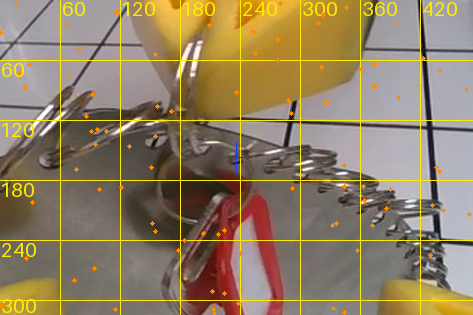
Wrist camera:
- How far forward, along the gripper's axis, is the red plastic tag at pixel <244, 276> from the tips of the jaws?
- 0.8 in
